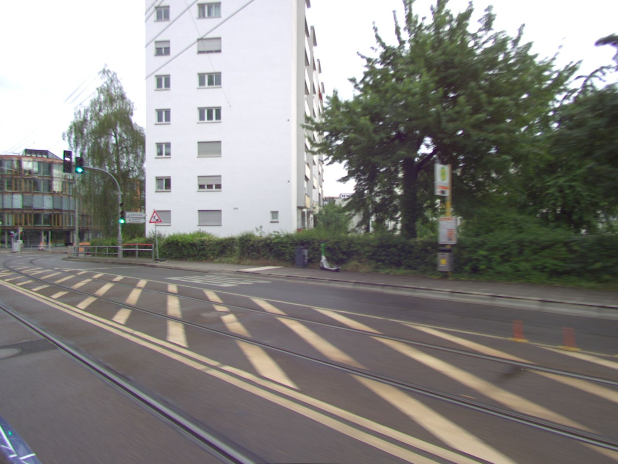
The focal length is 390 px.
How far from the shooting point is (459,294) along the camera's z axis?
9.63 meters

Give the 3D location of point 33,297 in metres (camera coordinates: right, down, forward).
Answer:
(-7.11, 1.65, 9.82)

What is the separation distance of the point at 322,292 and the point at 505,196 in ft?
36.9

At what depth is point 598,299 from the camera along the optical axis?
8401 millimetres

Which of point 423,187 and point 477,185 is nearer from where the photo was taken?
point 477,185

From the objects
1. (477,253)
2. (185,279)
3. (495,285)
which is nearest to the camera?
(495,285)

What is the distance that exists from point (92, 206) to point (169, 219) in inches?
374

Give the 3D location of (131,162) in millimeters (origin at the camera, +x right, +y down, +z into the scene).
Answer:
(-16282, -6197, 35056)

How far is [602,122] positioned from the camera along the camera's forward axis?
943cm

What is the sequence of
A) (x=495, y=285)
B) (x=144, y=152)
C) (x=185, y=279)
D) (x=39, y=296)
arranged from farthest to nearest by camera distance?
(x=144, y=152), (x=185, y=279), (x=495, y=285), (x=39, y=296)

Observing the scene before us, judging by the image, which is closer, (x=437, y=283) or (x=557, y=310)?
(x=557, y=310)

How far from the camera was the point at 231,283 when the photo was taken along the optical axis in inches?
530

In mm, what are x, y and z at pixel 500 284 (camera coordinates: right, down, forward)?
(5492, 1446, 11165)

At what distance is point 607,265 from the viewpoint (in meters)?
9.71

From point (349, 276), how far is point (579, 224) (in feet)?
45.3

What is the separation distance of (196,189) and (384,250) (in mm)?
21547

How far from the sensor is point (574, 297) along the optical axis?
8.52m

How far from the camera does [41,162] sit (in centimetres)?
7368

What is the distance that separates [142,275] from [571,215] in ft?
67.8

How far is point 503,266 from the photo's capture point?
11479mm

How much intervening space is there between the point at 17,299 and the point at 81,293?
1.60 metres

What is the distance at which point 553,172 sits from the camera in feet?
64.8
